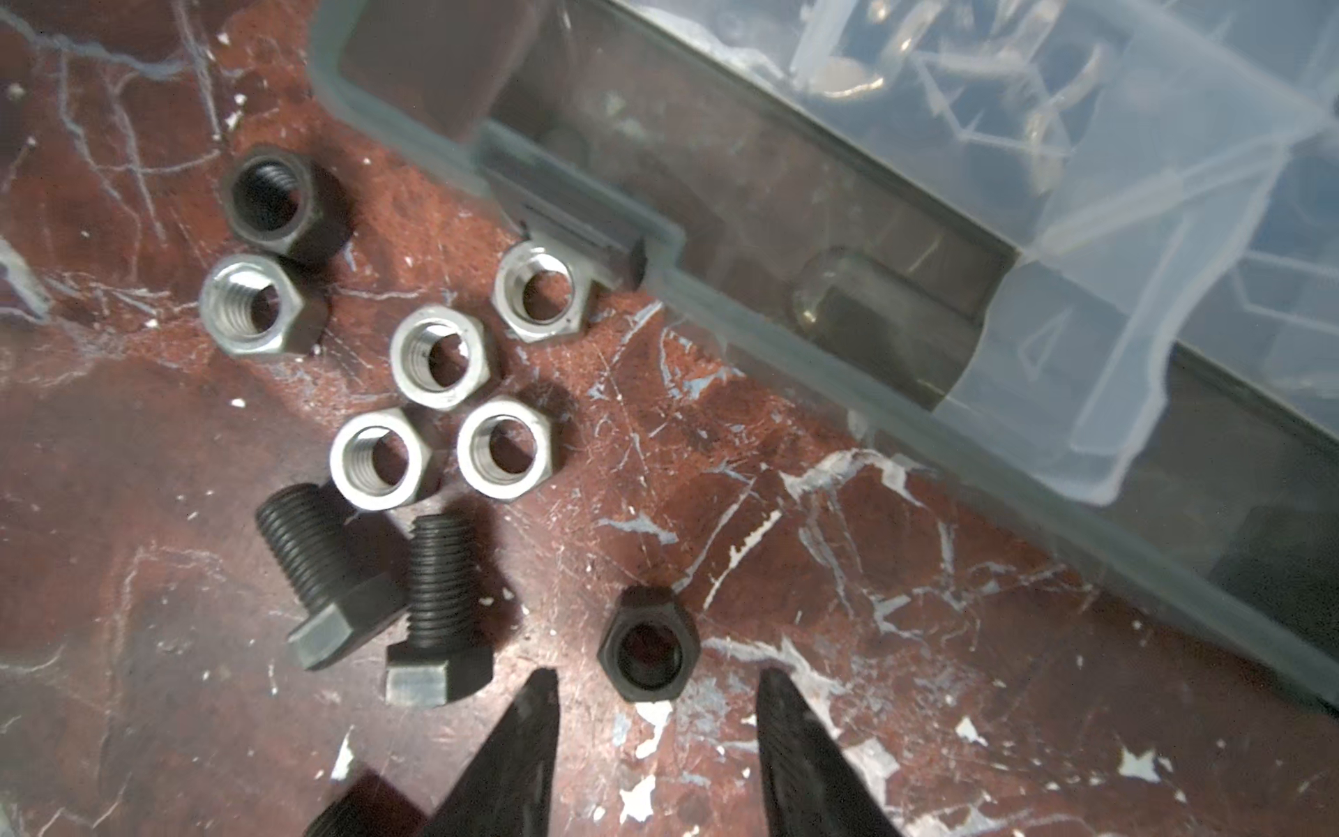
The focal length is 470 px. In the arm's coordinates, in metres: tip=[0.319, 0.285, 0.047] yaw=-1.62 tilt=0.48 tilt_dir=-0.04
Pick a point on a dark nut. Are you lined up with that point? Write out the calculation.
Dark nut: pixel (648, 655)
Going straight down, the gripper lands at: (647, 632)
Error right in the picture ≈ 0.000 m
Error up in the picture ≈ -0.008 m
Picture right, in the arm's axes = (cos(yaw), sin(yaw)) = (cos(-1.62), sin(-1.62)) = (-0.049, -0.999)
Picture up, in the arm's axes = (-sin(yaw), cos(yaw)) = (0.999, -0.049)
Move = error right × picture right + error up × picture up = 0.000 × (-0.049, -0.999) + (-0.008) × (0.999, -0.049) = (-0.008, 0.000) m
Target = tip + move = (0.319, 0.285) + (-0.008, 0.000) = (0.311, 0.285) m
Distance to move = √((-0.008)² + 0.000²) = 0.008 m
Lined up (within 0.02 m)? 0.008 < 0.02, so yes
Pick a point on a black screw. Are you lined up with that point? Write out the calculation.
Black screw: pixel (351, 597)
Going straight down, the gripper lands at: (647, 632)
Error right in the picture ≈ -0.070 m
Error up in the picture ≈ 0.013 m
Picture right, in the arm's axes = (cos(yaw), sin(yaw)) = (cos(-1.62), sin(-1.62)) = (-0.049, -0.999)
Picture up, in the arm's axes = (-sin(yaw), cos(yaw)) = (0.999, -0.049)
Move = error right × picture right + error up × picture up = -0.070 × (-0.049, -0.999) + 0.013 × (0.999, -0.049) = (0.016, 0.069) m
Target = tip + move = (0.319, 0.285) + (0.016, 0.069) = (0.335, 0.354) m
Distance to move = √(0.016² + 0.069²) = 0.071 m
Lined up (within 0.02 m)? 0.071 ≥ 0.02, so no
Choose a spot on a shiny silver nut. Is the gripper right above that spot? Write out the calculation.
Shiny silver nut: pixel (239, 280)
Going straight down, the gripper lands at: (647, 632)
Error right in the picture ≈ -0.103 m
Error up in the picture ≈ 0.084 m
Picture right, in the arm's axes = (cos(yaw), sin(yaw)) = (cos(-1.62), sin(-1.62)) = (-0.049, -0.999)
Picture up, in the arm's axes = (-sin(yaw), cos(yaw)) = (0.999, -0.049)
Move = error right × picture right + error up × picture up = -0.103 × (-0.049, -0.999) + 0.084 × (0.999, -0.049) = (0.089, 0.099) m
Target = tip + move = (0.319, 0.285) + (0.089, 0.099) = (0.408, 0.384) m
Distance to move = √(0.089² + 0.099²) = 0.133 m
Lined up (within 0.02 m)? 0.133 ≥ 0.02, so no
